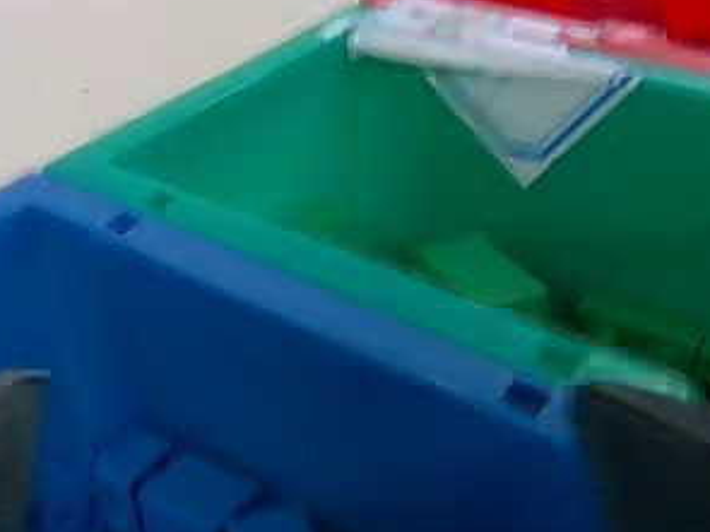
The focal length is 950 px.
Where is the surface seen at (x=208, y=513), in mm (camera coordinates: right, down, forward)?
(-30, 50, 188)

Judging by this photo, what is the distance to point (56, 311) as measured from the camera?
201 mm

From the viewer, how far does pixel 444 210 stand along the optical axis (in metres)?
0.281

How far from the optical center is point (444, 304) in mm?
169

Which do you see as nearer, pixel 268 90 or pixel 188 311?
pixel 188 311

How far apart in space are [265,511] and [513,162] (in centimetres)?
12.2

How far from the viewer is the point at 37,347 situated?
20.1cm

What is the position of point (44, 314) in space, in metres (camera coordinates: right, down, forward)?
(-0.067, 0.010, 0.200)

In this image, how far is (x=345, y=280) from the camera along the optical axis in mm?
176

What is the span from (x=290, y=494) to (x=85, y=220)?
0.228 feet

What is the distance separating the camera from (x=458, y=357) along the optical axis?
0.157 meters

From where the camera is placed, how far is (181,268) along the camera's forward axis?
0.581 feet

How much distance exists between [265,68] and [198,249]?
8.1 cm

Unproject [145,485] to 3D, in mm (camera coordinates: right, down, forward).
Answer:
(-44, 46, 194)

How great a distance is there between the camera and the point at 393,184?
0.283m

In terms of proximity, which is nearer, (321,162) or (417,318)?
(417,318)

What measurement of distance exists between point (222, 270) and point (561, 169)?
115 mm

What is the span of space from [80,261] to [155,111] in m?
0.051

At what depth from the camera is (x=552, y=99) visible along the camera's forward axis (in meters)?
0.250

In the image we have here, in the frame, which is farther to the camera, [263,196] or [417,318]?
[263,196]

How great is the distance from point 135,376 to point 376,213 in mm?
108
